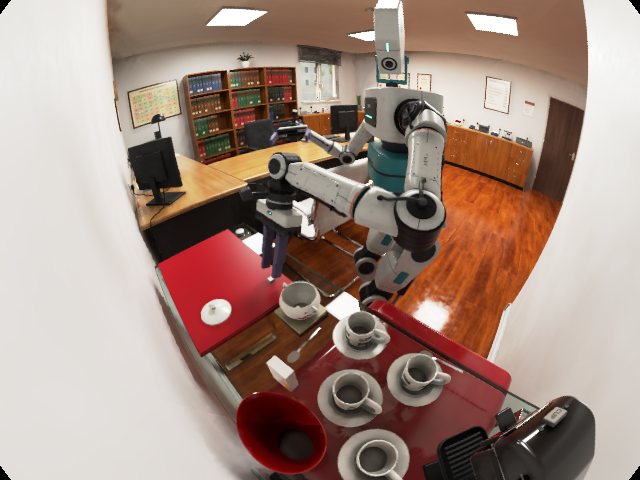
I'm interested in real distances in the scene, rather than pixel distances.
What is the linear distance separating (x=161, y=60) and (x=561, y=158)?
23.891 ft

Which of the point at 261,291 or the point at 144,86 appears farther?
the point at 144,86

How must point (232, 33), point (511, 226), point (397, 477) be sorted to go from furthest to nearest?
point (232, 33) → point (511, 226) → point (397, 477)

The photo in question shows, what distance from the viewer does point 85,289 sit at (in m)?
0.145

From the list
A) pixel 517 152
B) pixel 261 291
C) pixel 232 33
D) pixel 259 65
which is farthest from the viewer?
pixel 259 65

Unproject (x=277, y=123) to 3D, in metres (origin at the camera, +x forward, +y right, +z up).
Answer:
(4.134, -0.822, 2.252)

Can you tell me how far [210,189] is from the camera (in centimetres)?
127.9

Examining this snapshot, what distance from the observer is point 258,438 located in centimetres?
23.9

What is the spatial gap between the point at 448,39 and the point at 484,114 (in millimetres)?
1777

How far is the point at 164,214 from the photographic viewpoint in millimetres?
1049

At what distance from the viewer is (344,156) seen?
3.648 feet

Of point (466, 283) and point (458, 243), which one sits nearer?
point (466, 283)

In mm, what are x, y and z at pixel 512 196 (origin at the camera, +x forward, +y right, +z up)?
(3036, 3279, 741)

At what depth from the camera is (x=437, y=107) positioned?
0.541m

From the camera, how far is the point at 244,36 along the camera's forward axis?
2.782m

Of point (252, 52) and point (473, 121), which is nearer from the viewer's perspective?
point (252, 52)

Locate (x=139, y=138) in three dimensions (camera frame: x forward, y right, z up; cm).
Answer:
(270.0, -283.2, 159.3)

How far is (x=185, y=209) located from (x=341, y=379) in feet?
3.724

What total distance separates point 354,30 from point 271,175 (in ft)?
13.827

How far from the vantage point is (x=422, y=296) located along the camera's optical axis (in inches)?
60.55

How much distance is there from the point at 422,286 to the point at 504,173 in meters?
3.644

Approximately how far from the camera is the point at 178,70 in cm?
261.6

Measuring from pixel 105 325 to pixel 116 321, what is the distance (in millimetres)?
43
